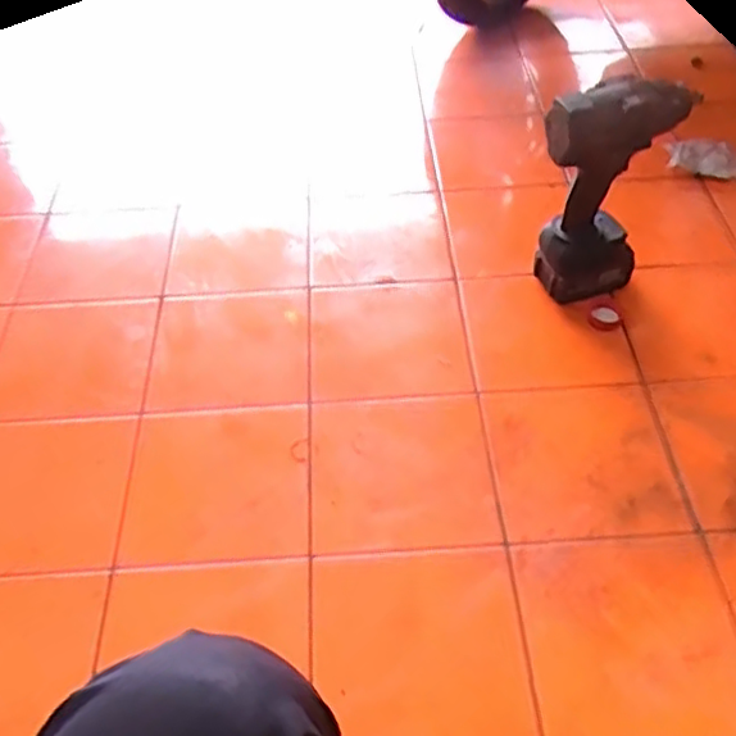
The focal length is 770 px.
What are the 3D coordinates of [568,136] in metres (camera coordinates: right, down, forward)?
(0.216, -0.249, 0.827)

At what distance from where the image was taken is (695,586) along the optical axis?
747 mm

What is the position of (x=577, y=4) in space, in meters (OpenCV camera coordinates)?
(0.437, -0.757, 1.603)

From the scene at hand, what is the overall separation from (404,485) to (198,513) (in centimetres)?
22.0

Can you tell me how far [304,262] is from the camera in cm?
109.0

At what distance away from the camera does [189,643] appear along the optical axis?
35.8cm

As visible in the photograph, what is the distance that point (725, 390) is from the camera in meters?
0.91

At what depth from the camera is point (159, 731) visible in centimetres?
31.4

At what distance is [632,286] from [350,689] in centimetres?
63.1

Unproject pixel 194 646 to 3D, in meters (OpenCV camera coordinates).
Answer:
(-0.080, 0.129, 0.356)

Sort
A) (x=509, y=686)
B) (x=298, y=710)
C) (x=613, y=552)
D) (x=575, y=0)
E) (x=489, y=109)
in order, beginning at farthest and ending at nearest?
1. (x=575, y=0)
2. (x=489, y=109)
3. (x=613, y=552)
4. (x=509, y=686)
5. (x=298, y=710)

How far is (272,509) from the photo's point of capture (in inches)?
31.89

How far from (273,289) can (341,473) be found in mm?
337

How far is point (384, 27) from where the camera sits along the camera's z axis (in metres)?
1.37

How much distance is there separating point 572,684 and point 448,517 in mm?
195

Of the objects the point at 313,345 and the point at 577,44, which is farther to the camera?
the point at 577,44

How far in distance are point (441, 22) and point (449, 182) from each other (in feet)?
1.64

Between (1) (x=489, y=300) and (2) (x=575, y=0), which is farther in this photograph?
(2) (x=575, y=0)

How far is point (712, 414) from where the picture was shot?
2.903ft

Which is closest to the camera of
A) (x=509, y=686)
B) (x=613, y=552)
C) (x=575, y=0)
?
(x=509, y=686)

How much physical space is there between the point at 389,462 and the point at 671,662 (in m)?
0.34

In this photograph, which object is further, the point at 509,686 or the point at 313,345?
the point at 313,345

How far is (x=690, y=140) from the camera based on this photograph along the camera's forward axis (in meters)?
1.21
